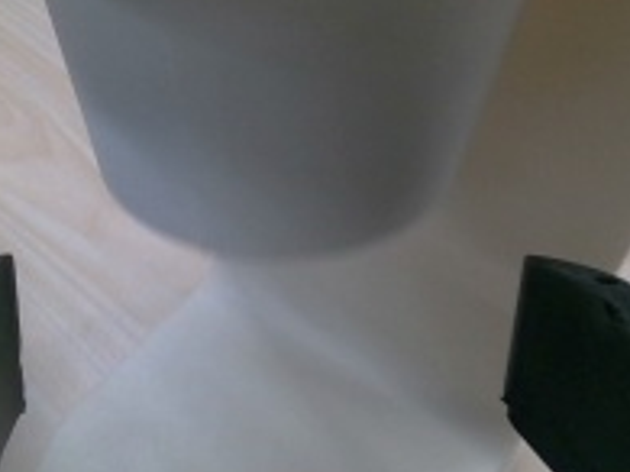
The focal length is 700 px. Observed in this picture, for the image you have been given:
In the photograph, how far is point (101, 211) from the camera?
0.877ft

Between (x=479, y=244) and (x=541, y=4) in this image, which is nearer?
(x=541, y=4)

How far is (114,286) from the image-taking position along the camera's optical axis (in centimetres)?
24.1

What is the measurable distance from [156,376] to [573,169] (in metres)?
0.126

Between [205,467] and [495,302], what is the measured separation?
86mm

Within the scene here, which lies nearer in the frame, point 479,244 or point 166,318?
point 479,244

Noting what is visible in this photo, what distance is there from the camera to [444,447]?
195mm

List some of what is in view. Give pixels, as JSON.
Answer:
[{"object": "white paper cup", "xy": [253, 111]}]

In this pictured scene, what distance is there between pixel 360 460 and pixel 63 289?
0.118 metres

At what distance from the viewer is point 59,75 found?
335 millimetres

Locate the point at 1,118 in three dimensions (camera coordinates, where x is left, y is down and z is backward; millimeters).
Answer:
(145, -55, -308)

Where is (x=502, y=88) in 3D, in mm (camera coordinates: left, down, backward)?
(-33, -26, -134)

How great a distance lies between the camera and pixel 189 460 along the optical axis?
7.34 inches

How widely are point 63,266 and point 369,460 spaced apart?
12.9cm

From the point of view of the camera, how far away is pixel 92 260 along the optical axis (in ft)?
0.815

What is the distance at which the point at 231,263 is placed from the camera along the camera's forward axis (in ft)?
0.750

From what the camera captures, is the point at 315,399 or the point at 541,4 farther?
the point at 315,399

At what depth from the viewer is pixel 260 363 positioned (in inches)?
8.23
